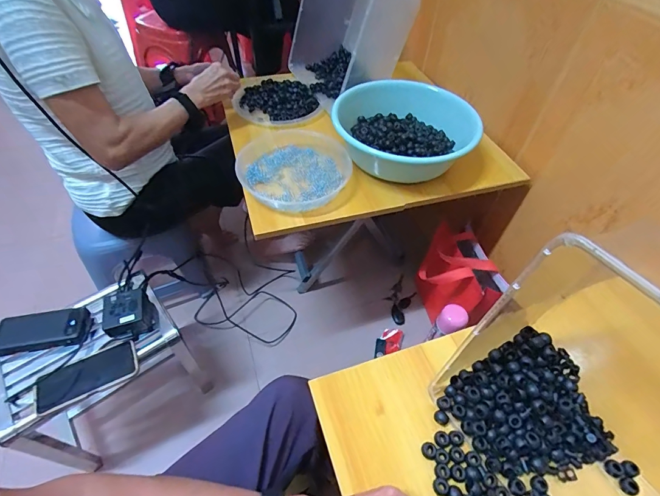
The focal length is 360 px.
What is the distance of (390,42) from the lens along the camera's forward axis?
726mm

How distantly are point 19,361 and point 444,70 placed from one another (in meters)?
1.093

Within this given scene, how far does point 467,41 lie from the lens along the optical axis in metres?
0.830

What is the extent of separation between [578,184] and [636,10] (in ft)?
0.851

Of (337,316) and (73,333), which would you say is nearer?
(73,333)

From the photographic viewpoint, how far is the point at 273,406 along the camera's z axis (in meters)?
0.576

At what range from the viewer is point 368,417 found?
450 millimetres

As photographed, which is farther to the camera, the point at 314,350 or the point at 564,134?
the point at 314,350

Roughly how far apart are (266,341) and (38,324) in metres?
0.507

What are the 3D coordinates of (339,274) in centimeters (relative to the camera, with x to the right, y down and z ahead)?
(3.2, 8.6, 117.5)

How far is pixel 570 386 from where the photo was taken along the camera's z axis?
0.425m

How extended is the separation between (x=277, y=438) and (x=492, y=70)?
0.829 m

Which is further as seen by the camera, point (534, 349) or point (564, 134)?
point (564, 134)

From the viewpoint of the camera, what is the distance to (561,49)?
59.7cm

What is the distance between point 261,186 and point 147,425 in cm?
62.7

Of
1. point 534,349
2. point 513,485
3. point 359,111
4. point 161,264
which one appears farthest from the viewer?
point 161,264

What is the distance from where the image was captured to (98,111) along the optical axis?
0.523 meters

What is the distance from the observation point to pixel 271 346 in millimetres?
979

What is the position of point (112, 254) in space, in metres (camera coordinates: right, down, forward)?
(-0.501, 0.015, 0.820)

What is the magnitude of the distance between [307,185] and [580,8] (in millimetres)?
518

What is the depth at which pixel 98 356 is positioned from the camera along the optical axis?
63.3 cm

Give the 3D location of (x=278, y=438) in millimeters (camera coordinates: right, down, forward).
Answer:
(-79, 291, 543)

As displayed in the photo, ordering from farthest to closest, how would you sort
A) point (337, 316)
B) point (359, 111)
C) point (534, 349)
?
1. point (337, 316)
2. point (359, 111)
3. point (534, 349)
